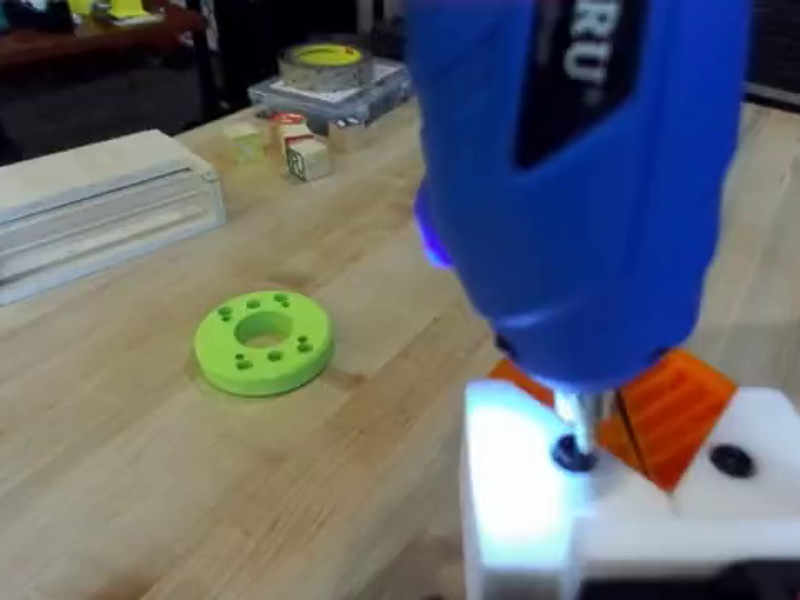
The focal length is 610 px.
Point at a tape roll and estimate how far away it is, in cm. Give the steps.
Pixel: (322, 67)
Opposite edges: (280, 68), (372, 68)
Apparent span = 372 - 280 = 92 px
Physical span ≈ 10.8 cm
Distance from the camera = focal length · physical span / apparent span = 610 · 10.8 / 92 = 71.6 cm
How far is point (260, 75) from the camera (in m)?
2.520
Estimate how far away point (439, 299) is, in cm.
46.8
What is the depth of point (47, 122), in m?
2.754
